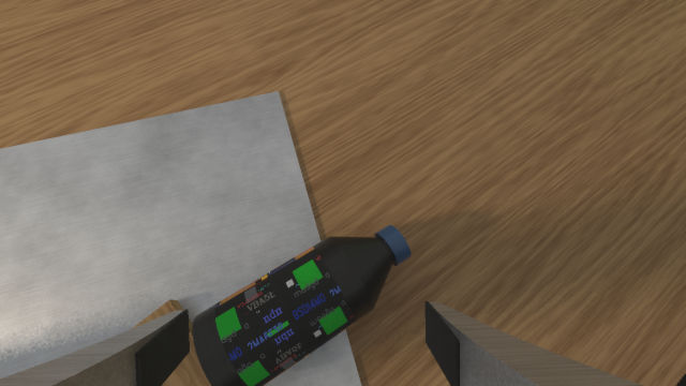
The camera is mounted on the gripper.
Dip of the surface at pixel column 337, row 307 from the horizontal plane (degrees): 31
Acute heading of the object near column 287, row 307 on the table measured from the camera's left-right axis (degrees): 32
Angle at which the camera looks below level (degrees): 68
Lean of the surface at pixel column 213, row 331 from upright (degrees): 67
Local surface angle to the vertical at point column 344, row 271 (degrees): 90
